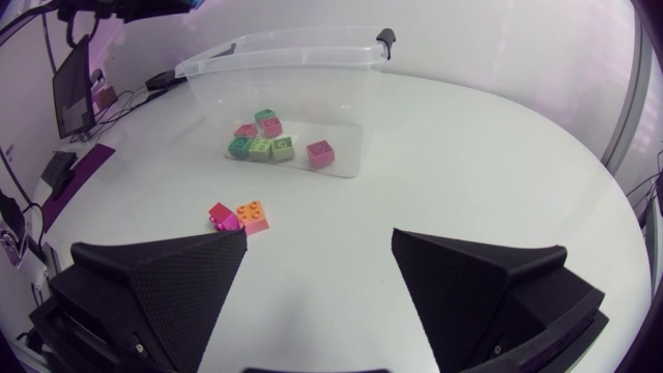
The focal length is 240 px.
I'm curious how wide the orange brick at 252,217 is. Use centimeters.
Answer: 2.9 cm.
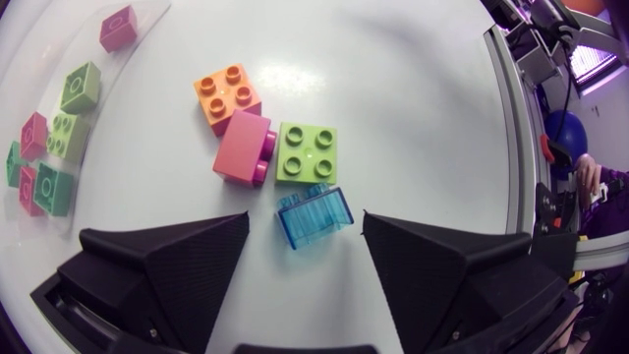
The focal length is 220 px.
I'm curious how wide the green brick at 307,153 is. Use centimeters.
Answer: 3.2 cm.
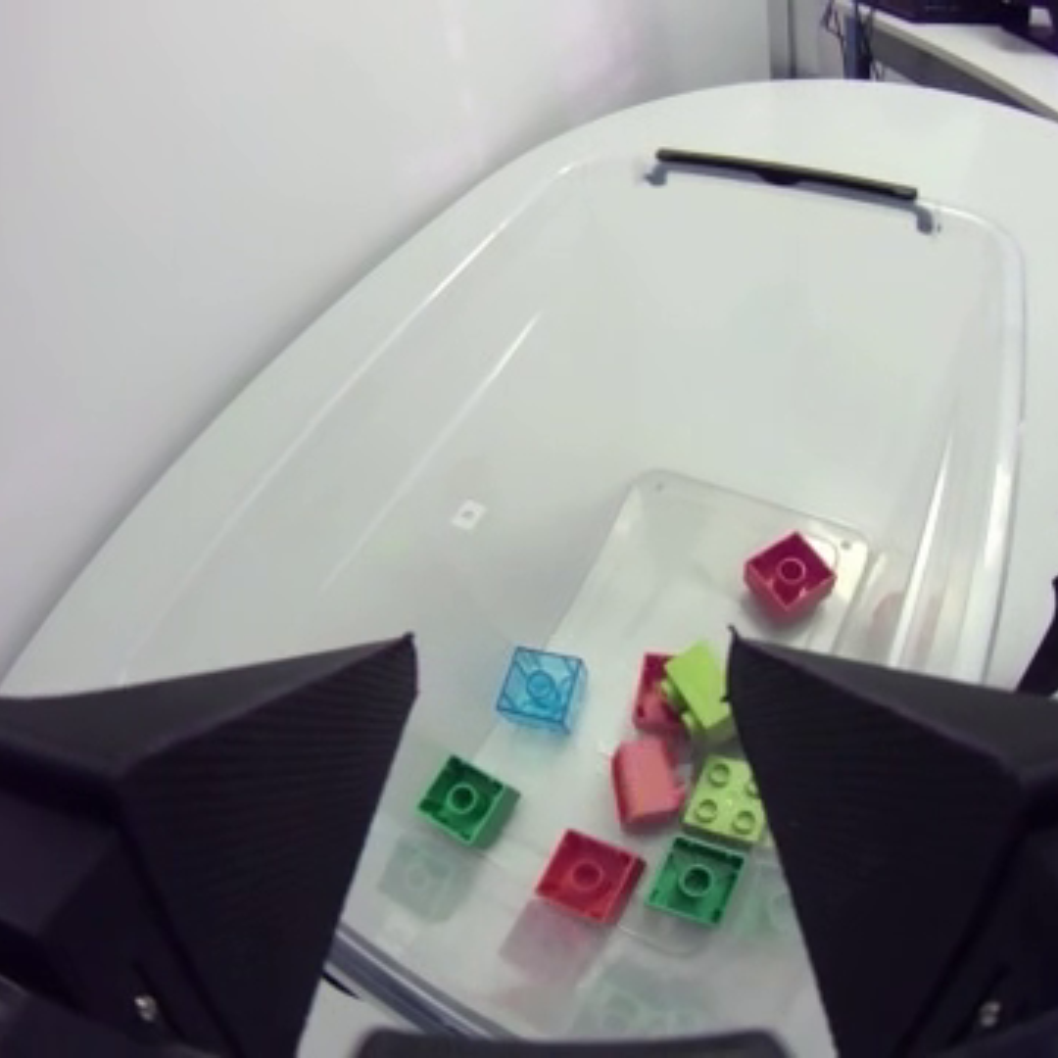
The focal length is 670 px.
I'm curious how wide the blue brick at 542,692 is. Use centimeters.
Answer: 3.4 cm.
